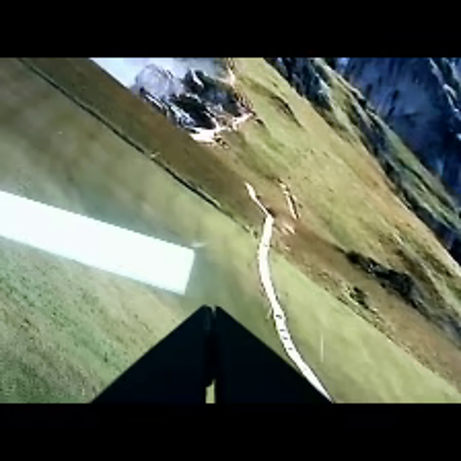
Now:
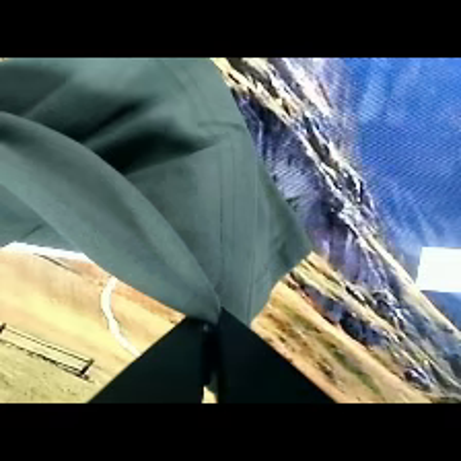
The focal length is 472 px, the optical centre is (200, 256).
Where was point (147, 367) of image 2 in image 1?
on the gripper
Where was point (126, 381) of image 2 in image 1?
on the gripper
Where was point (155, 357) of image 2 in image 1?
on the gripper
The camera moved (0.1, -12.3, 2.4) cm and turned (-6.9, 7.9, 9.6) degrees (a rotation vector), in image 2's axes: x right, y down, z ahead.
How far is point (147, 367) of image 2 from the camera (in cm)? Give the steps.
Same point in image 1: it moves with the camera, so can't triangulate
Estimated depth ≈ 12.2 cm
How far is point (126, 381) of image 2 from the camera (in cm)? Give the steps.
Same point in image 1: it moves with the camera, so can't triangulate
Estimated depth ≈ 11.6 cm
